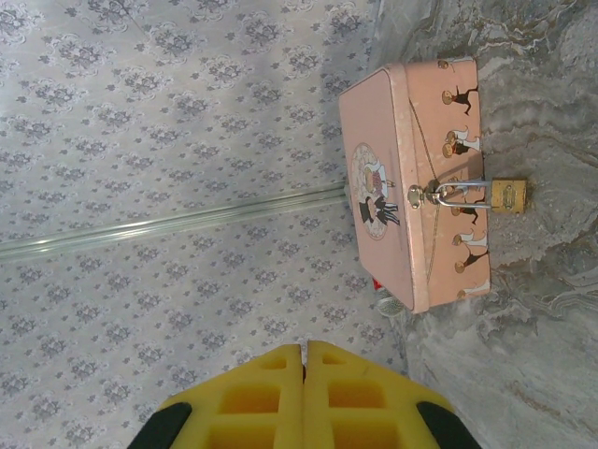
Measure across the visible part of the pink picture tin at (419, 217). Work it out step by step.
Actual span ~ 23.1 cm
Opposite edges: (406, 65), (428, 307)
Span in the image = sqrt((428 - 406)**2 + (307 - 65)**2) = 243 px
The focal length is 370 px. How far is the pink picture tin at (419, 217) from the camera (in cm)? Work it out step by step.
Depth = focal length * actual span / span in the image = 370 * 23.1 / 243 = 35.2 cm
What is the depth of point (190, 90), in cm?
60.0
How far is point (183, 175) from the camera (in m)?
0.773
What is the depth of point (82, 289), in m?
0.799
